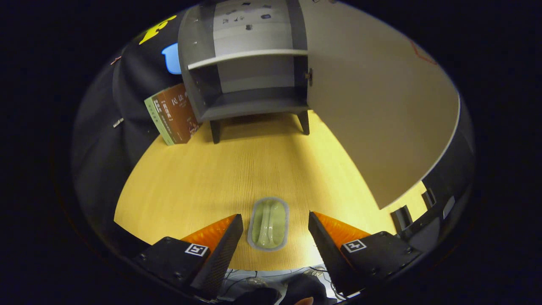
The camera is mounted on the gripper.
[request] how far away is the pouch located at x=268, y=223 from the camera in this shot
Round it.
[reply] 0.24 m
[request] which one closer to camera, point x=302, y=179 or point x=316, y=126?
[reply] Point x=302, y=179
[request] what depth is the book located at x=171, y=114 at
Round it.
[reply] 0.37 m
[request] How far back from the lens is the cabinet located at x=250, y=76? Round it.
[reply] 0.51 m
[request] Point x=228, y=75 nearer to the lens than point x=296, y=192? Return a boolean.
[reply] False
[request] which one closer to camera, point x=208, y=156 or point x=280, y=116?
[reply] Point x=208, y=156
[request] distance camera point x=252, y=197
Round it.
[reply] 0.30 m
